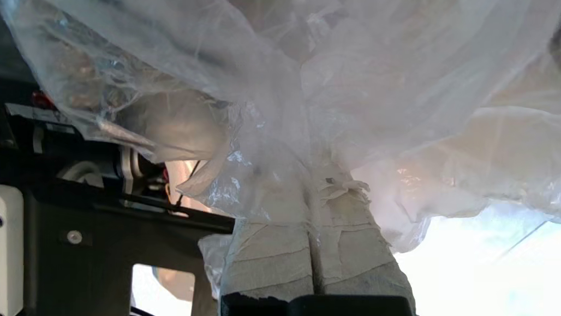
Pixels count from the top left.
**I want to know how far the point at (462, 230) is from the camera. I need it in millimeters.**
That's 818 mm.

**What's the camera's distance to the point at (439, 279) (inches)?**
Looks like 35.4 in.

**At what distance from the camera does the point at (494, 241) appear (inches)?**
Around 32.9 in.

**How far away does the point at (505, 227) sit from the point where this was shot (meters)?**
The point at (505, 227) sits about 0.813 m away.

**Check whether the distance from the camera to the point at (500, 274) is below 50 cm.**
No

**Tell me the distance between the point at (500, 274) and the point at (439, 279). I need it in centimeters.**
Just about 14.5 cm.

